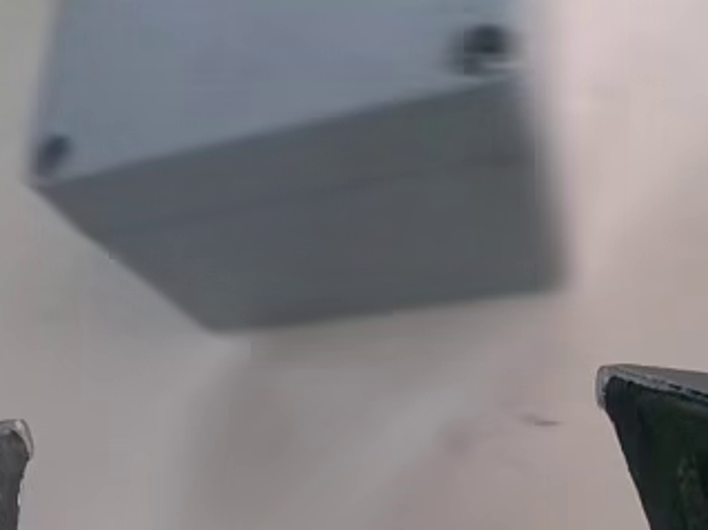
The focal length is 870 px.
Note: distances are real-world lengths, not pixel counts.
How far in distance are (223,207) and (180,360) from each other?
0.049 meters

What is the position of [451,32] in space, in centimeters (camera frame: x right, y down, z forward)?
(1.1, -2.8, 11.0)

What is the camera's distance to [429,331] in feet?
0.507

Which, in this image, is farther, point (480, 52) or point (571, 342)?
point (571, 342)

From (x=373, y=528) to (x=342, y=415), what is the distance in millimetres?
21

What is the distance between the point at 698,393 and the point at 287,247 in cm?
6.7

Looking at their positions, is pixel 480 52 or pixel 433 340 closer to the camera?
pixel 480 52

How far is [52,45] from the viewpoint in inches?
5.30

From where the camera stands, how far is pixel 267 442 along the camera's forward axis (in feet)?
0.502

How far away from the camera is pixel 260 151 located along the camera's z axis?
11.5 cm

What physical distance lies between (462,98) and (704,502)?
0.052 meters

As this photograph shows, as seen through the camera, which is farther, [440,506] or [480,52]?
[440,506]

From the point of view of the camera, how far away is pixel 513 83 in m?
0.106

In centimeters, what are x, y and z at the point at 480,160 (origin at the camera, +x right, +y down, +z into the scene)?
(1.6, -1.3, 11.8)

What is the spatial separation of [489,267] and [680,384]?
0.054m

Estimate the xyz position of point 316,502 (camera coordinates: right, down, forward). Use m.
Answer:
(-0.007, 0.041, 0.145)

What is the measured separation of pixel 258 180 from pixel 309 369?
0.158 feet

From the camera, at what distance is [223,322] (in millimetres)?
160

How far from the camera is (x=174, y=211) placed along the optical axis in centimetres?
12.8

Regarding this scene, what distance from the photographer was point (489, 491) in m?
0.137

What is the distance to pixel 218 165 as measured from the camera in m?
0.118
